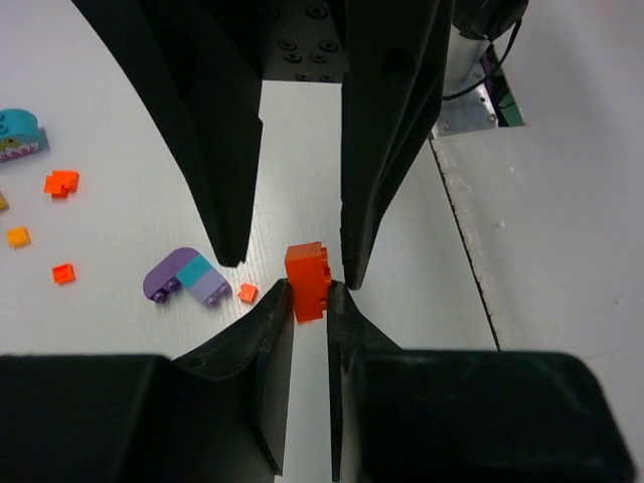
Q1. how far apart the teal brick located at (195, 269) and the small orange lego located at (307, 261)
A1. 0.269 m

